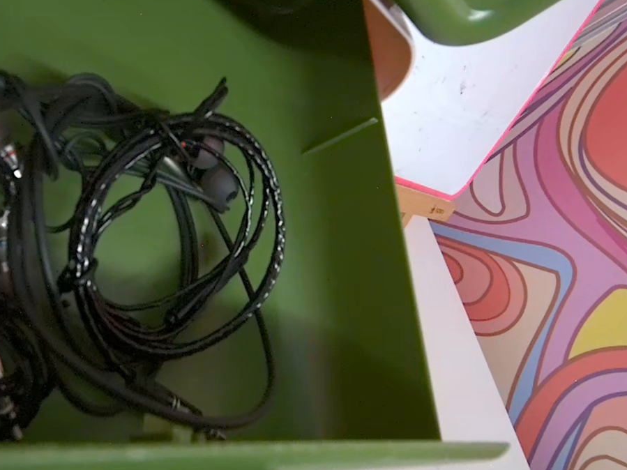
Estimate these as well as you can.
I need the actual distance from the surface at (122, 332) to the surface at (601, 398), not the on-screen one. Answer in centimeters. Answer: Best guess: 63.9 centimeters.
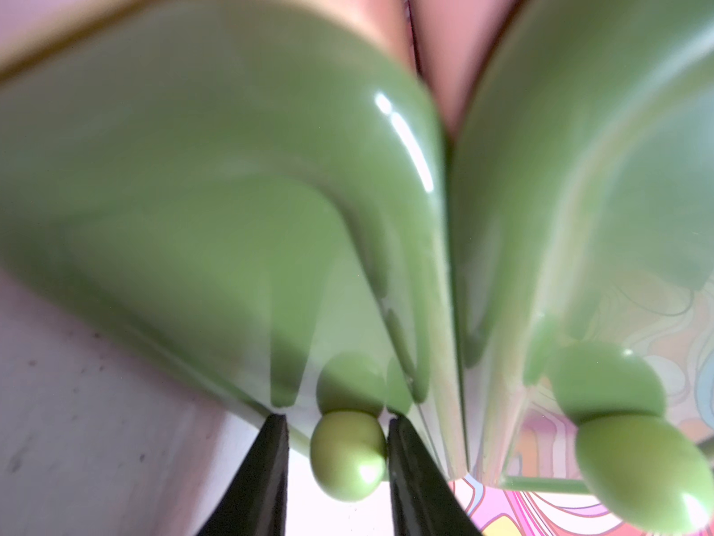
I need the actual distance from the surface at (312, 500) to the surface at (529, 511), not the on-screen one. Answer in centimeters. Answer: Best guess: 58.5 centimeters.
